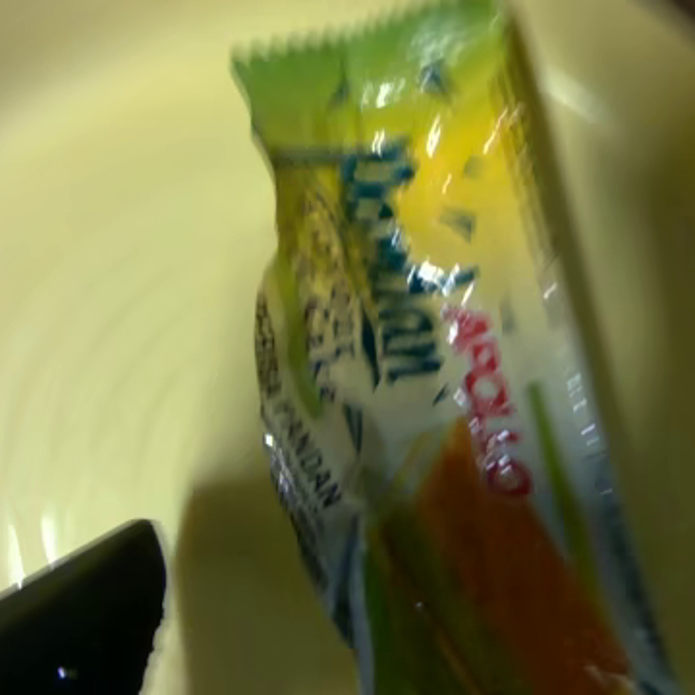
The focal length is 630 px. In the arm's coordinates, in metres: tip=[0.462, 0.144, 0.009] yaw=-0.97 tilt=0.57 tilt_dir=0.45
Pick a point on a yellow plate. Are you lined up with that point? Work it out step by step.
Yellow plate: pixel (47, 195)
Going straight down, the gripper lands at: (430, 568)
Error right in the picture: about -0.067 m
Error up in the picture: about 0.060 m
Picture right, in the arm's axes = (cos(yaw), sin(yaw)) = (cos(-0.97), sin(-0.97)) = (0.565, -0.825)
Picture up, in the arm's axes = (-sin(yaw), cos(yaw)) = (0.825, 0.565)
Move = error right * picture right + error up * picture up = -0.067 * (0.565, -0.825) + 0.060 * (0.825, 0.565) = (0.012, 0.089) m
Goal = tip + move = (0.462, 0.144) + (0.012, 0.089) = (0.474, 0.233) m
Length of the move = sqrt(0.012^2 + 0.089^2) = 0.090 m
Lined up (within 0.02 m)? 0.090 >= 0.02, so no
